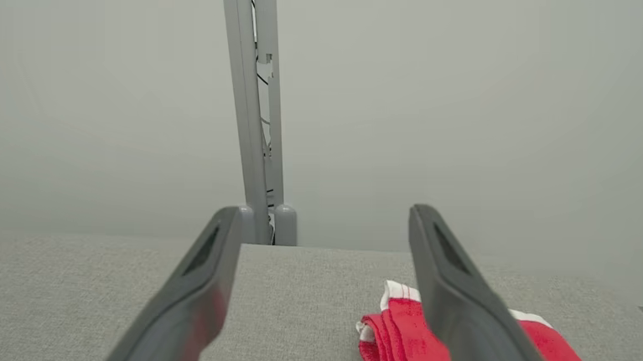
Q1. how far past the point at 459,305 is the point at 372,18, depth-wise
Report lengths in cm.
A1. Roughly 47.0 centimetres farther from the camera.

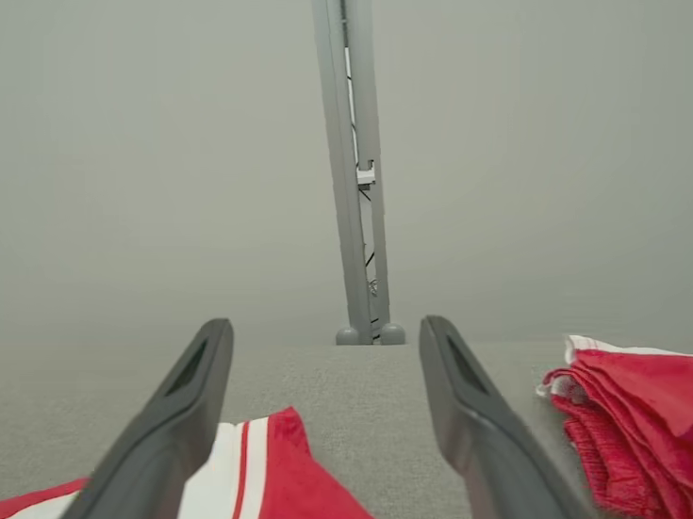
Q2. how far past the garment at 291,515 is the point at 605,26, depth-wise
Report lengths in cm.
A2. Roughly 33.3 centimetres farther from the camera.

